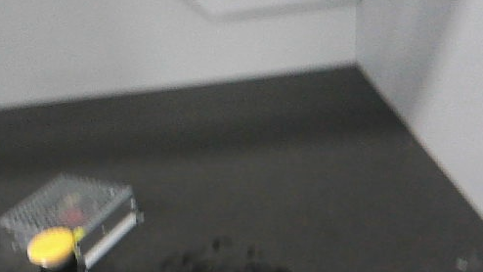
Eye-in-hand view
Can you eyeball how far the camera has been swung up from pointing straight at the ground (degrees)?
64 degrees

